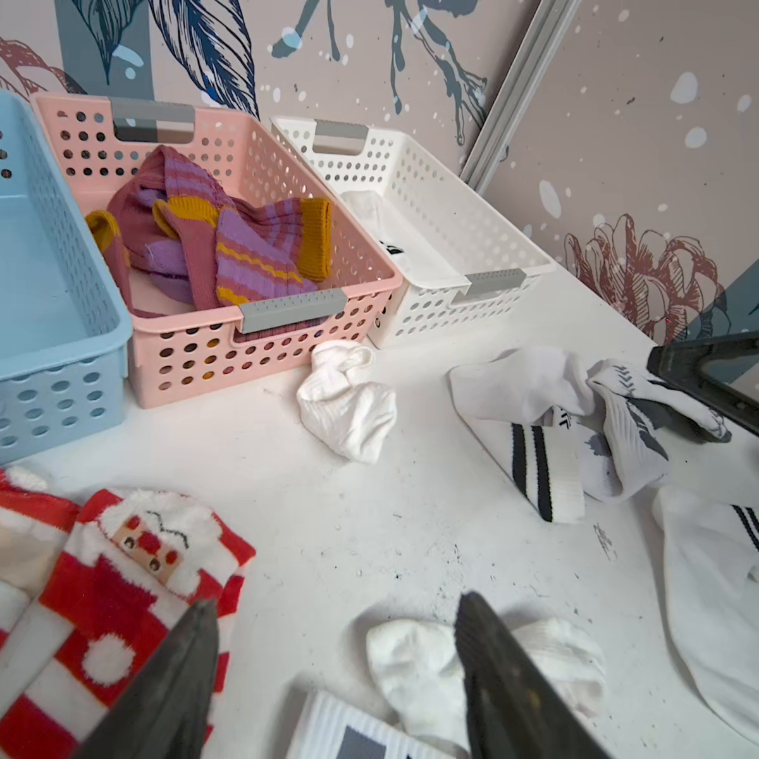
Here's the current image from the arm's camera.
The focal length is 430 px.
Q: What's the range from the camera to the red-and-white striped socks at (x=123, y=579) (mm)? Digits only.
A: 200
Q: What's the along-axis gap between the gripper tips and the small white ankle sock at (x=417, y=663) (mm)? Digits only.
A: 68
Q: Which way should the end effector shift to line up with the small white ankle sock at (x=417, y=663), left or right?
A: right
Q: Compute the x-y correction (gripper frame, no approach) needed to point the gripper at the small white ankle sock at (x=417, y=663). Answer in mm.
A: right by 43, down by 133
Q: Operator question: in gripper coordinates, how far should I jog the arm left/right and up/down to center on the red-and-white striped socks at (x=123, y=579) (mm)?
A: left by 98, down by 84
